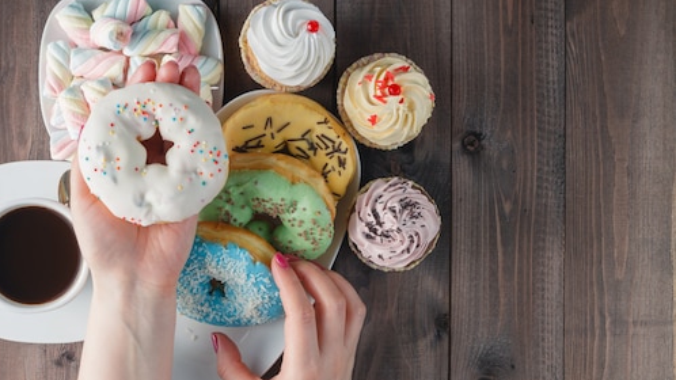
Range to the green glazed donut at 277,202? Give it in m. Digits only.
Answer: 0.633
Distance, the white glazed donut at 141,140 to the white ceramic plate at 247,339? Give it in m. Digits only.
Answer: 0.166
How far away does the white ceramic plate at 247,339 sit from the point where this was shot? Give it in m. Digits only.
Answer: 0.676
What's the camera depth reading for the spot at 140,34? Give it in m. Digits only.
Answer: 0.655
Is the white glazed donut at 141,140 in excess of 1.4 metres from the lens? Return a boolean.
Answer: False
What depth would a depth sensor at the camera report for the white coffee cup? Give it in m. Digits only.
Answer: 0.667
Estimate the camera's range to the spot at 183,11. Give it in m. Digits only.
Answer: 0.665
